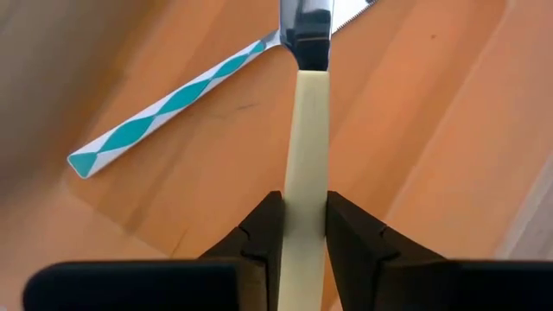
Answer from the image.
So how far away from us is the teal-and-white diamond handle at pixel column 164, row 112 in this picture? Report lengths in cm. Leave out the unit. 14.6
Looking at this photo, is the surface at column 194, row 51 farther from the camera than the pale yellow handle at pixel column 304, row 212? Yep
what is distance of the surface at column 301, row 107 to the camera
Report lengths in cm. Leave out the unit. 9.3
What is the distance between the camera and the surface at column 113, row 74? Report lengths in cm. Leave out the unit. 15.0
In this picture, how far from the camera is the surface at column 58, row 138? Report lengths in cm. Leave out the unit. 14.1
the depth at the surface at column 202, row 198? Report lengths in cm. Leave out the unit. 15.3
